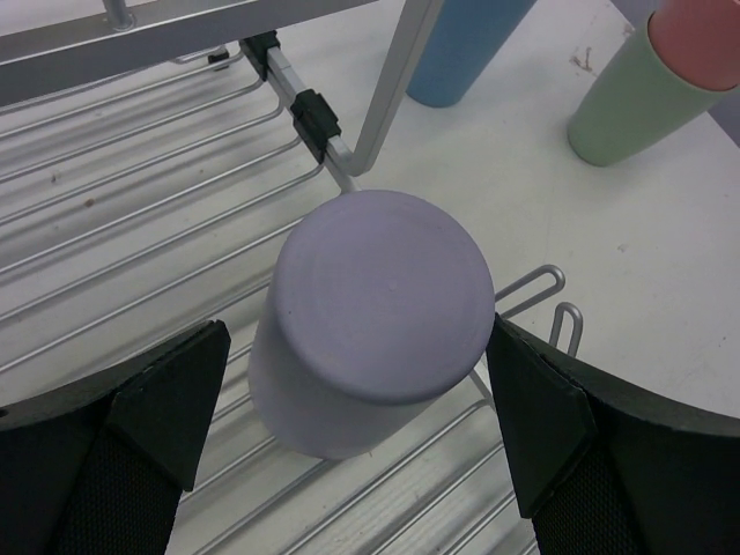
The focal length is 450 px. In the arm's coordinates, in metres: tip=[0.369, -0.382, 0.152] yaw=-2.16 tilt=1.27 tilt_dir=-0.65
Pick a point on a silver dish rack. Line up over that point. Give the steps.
Silver dish rack: at (147, 219)
Going straight down, the gripper lands at: (352, 355)
Offset right in the image ~ -0.114 m
Offset up in the image ~ 0.117 m
Image right, in the arm's axes = (cos(yaw), sin(yaw)) = (cos(-2.16), sin(-2.16)) = (-0.556, -0.831)
Image up, in the arm's axes = (-sin(yaw), cos(yaw)) = (0.831, -0.556)
Move = offset right * image right + offset up * image up = -0.114 * (-0.556, -0.831) + 0.117 * (0.831, -0.556) = (0.161, 0.030) m
New position = tip + move = (0.369, -0.382) + (0.161, 0.030) = (0.530, -0.352) m
Length of the move = sqrt(0.161**2 + 0.030**2) = 0.164 m
Already lined up (within 0.02 m)? 0.164 >= 0.02, so no
